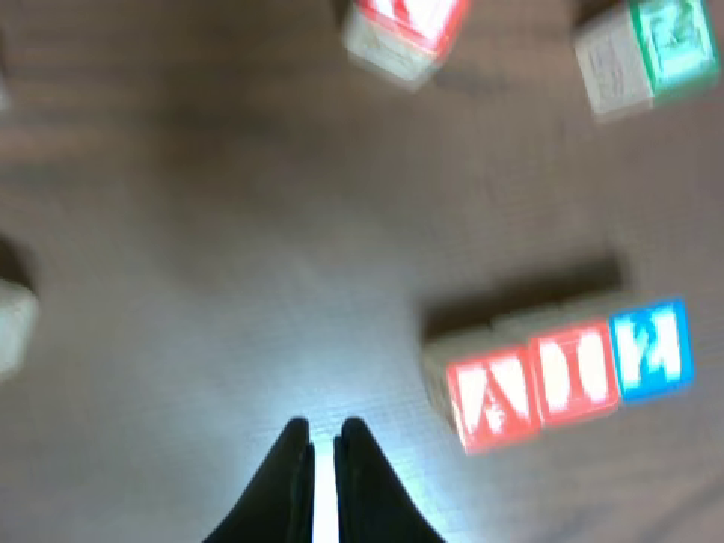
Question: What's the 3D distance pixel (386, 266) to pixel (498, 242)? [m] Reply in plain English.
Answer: In the real scene, pixel (386, 266) and pixel (498, 242) are separated by 0.046 meters, point to point.

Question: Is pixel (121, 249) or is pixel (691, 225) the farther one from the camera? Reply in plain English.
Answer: Given pixel (121, 249) and pixel (691, 225), the farther one from the lens is pixel (691, 225).

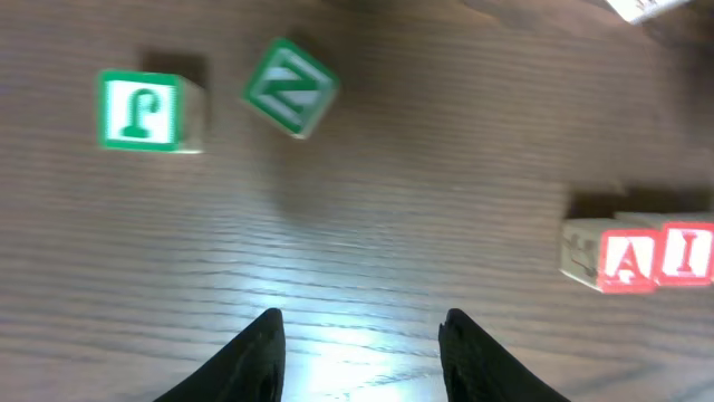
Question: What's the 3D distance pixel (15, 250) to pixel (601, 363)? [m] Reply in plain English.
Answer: In the real scene, pixel (15, 250) and pixel (601, 363) are separated by 0.315 meters, point to point.

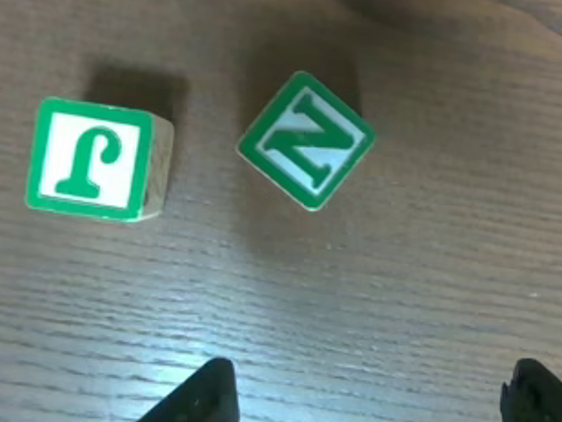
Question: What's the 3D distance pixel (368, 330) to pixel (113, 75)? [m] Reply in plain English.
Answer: In the real scene, pixel (368, 330) and pixel (113, 75) are separated by 0.116 meters, point to point.

